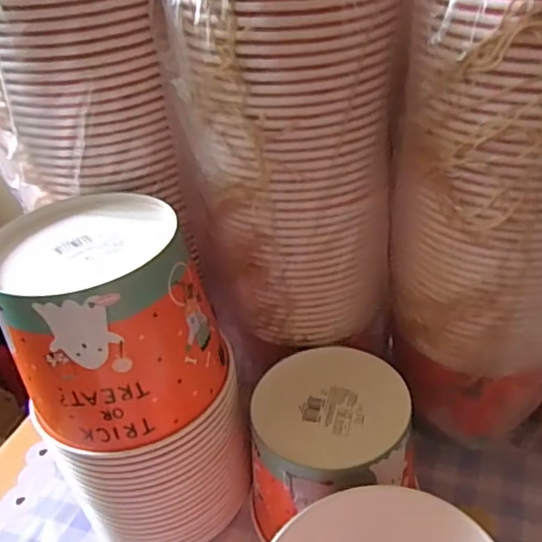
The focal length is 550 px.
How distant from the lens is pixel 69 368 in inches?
14.52

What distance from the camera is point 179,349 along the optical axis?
393 mm

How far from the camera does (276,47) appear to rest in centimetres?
36.1

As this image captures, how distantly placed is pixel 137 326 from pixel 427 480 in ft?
1.08

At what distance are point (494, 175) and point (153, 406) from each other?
27.9 cm

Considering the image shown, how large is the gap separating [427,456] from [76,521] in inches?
13.64

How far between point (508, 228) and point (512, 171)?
41 mm

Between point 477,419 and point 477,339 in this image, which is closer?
point 477,339

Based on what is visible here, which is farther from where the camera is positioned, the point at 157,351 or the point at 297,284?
the point at 297,284

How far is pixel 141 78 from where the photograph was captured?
16.97 inches

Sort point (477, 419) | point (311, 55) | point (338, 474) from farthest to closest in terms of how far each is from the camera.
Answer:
point (477, 419) → point (338, 474) → point (311, 55)

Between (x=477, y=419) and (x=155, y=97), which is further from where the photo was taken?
(x=477, y=419)

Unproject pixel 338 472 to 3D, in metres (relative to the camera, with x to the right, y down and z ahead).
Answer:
(0.050, 0.150, 0.397)

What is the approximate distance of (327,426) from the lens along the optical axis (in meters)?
0.43

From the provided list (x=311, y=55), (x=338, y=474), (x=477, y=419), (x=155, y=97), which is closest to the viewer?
(x=311, y=55)

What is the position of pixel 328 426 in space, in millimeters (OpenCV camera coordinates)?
(46, 125, 433)

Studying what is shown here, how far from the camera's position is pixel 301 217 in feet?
1.39

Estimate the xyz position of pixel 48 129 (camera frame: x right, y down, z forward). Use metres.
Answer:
(-0.164, -0.104, 0.439)

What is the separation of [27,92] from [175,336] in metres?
0.20

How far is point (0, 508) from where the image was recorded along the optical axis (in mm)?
555

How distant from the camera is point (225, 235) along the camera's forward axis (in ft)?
1.54

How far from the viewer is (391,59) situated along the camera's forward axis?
0.38 metres

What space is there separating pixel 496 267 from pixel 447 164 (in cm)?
8.5
